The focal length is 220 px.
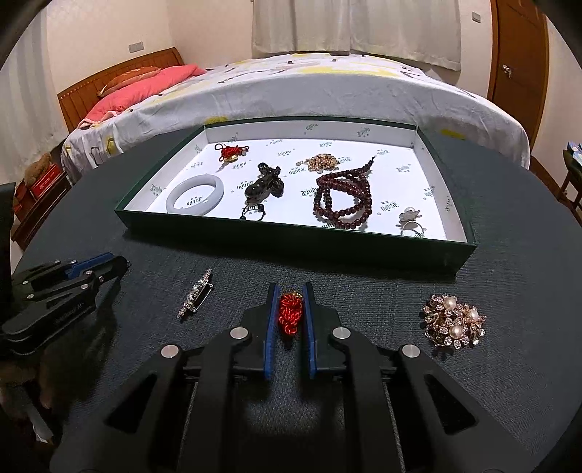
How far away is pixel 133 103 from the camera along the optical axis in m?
0.82

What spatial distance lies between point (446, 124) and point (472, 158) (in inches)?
5.45

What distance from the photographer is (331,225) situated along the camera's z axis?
18.2 cm

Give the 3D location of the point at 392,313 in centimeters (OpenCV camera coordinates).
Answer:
(6.6, 5.1, 12.8)

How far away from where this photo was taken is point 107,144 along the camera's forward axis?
63.1 centimetres

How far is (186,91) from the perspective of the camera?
1.838ft

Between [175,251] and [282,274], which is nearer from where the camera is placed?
[282,274]

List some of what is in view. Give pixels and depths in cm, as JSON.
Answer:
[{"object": "red knotted charm", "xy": [290, 314], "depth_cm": 11.3}, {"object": "green box", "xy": [291, 242], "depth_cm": 15.1}]

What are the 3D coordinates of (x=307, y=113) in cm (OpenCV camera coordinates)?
(3.6, -26.5, 44.1)

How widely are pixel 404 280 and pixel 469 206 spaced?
0.14 m

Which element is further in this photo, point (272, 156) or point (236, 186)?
point (272, 156)

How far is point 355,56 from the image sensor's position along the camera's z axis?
3.593ft

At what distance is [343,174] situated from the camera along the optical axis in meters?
0.21

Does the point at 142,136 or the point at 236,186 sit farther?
the point at 142,136

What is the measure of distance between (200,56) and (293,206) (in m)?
2.26

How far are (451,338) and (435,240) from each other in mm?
62

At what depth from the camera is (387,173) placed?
226 mm

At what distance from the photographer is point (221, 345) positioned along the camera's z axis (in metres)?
0.07
